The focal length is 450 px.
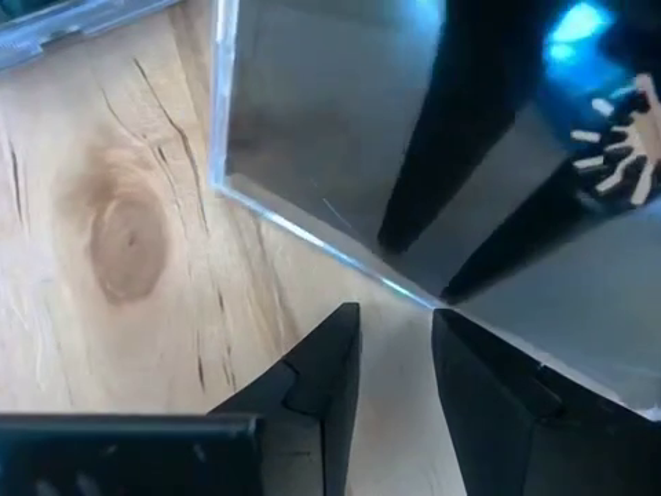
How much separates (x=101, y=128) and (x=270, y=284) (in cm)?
5.3

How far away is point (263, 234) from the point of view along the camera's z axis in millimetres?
106

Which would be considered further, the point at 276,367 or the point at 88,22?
the point at 88,22

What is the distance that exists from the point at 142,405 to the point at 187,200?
0.149 feet

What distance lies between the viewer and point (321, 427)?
0.057m

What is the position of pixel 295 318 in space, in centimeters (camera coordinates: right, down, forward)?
(-0.8, 1.6, 10.4)

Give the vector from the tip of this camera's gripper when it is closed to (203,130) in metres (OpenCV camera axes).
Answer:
(-0.049, -0.049, 0.002)

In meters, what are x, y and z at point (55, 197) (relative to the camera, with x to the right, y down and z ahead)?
(-0.060, -0.011, 0.102)

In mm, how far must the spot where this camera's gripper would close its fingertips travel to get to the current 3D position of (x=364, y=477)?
34

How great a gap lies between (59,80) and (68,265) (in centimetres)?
4.4

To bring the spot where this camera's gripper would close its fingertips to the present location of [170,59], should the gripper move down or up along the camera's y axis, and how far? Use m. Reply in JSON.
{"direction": "up", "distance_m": 0.067}

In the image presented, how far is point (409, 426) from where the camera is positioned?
10.3 centimetres

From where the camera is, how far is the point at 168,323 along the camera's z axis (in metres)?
0.099

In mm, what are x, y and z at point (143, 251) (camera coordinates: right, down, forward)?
(-41, 1, 102)

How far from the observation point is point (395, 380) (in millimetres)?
104

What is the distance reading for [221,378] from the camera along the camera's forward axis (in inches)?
3.90

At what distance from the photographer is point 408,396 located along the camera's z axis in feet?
0.342

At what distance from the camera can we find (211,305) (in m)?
0.102

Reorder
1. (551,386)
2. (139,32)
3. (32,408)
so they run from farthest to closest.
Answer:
1. (139,32)
2. (32,408)
3. (551,386)

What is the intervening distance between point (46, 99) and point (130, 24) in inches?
1.09

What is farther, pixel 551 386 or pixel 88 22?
pixel 88 22

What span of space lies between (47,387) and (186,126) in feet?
0.209

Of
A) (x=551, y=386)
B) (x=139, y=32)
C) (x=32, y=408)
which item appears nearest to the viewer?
(x=551, y=386)

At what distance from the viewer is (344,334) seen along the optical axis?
0.087 meters

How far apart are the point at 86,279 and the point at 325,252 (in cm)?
5.2
